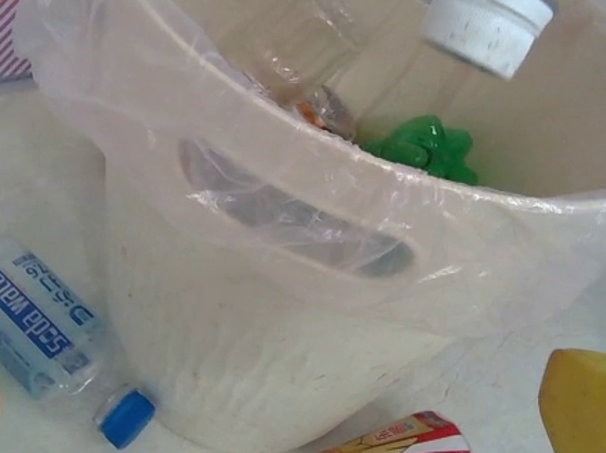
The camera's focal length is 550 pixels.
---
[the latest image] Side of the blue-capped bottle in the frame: left.
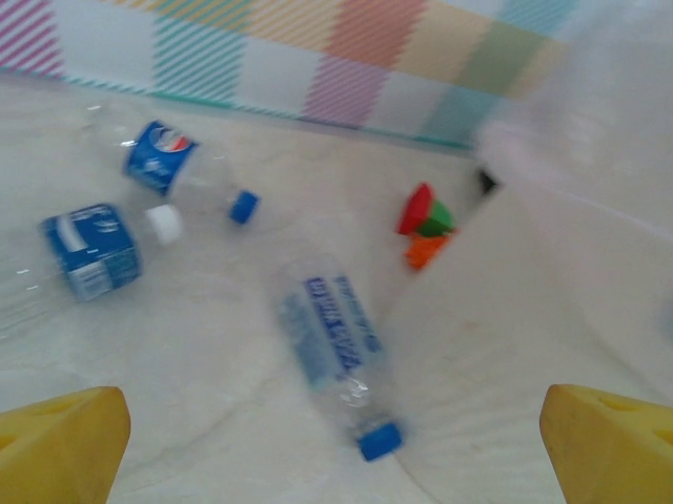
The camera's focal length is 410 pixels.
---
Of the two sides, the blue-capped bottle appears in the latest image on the left.
